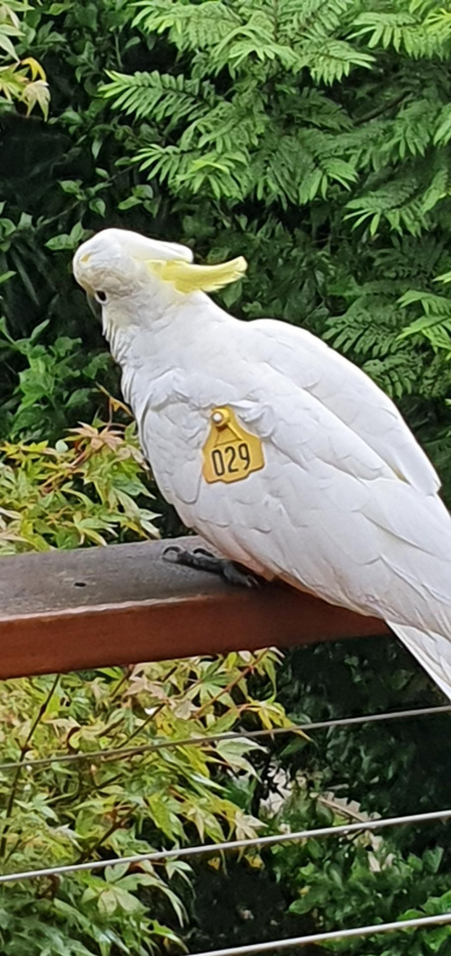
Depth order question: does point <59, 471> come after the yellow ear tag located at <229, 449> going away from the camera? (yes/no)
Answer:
Yes.
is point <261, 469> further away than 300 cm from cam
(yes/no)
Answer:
No.
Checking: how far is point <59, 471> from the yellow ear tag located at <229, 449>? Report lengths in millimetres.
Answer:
Just about 694 mm.
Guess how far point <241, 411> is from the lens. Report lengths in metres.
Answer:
Maybe 1.329 m.
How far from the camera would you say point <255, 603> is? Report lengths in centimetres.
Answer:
Depth: 137.7 cm.
